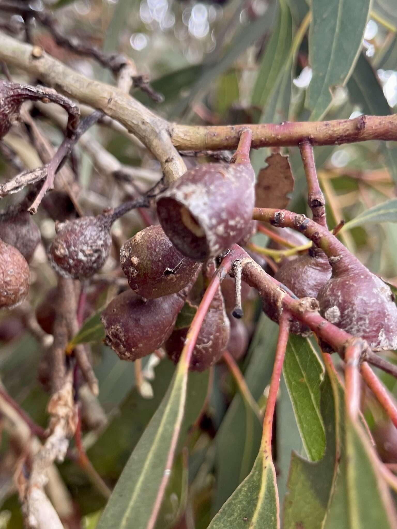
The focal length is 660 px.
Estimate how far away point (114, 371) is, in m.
0.217
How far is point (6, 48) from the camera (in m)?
0.143
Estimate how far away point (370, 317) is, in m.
0.105
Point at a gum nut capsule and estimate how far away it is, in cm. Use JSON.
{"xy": [208, 209], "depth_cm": 9.7}
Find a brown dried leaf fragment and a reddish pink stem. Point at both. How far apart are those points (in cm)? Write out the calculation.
Brown dried leaf fragment: at (274, 182), depth ≈ 15.0 cm
Reddish pink stem: at (274, 381), depth ≈ 10.8 cm
Gap across the image ≈ 3.8 cm
Depth gap = 15.0 − 10.8 = 4.2 cm
Total distance = √(gap across the image² + depth gap²) = √(3.8² + 4.2²) = 5.7 cm
